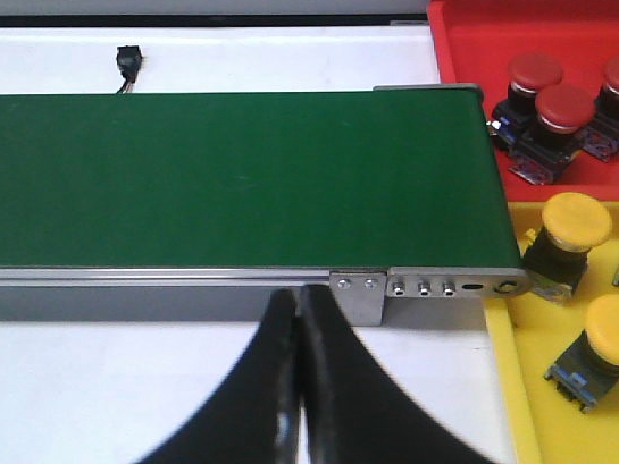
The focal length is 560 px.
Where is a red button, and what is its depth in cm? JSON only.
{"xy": [534, 72], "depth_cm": 40.1}
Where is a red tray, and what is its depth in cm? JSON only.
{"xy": [585, 24], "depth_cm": 54.3}
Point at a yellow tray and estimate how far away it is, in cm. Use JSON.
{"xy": [532, 330], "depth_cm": 36.2}
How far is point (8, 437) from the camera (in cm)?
34.1
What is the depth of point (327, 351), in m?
0.086
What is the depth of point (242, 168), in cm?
37.1
